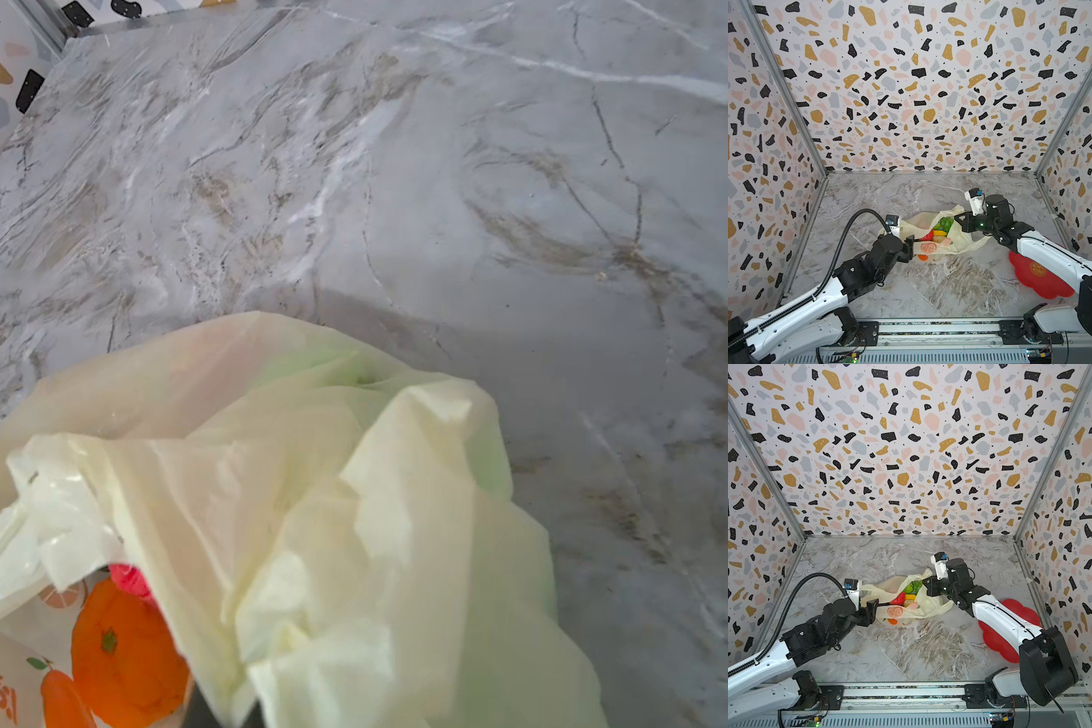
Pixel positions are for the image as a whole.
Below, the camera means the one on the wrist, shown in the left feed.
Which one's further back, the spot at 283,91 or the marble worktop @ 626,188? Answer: the spot at 283,91
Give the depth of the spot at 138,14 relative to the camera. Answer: 57 cm
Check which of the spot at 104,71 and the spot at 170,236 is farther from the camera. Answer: the spot at 104,71
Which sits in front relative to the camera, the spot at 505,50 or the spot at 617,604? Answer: the spot at 617,604
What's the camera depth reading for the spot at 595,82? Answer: 33 cm
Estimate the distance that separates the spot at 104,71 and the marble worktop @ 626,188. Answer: 52 cm
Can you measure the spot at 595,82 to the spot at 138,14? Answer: 51 cm
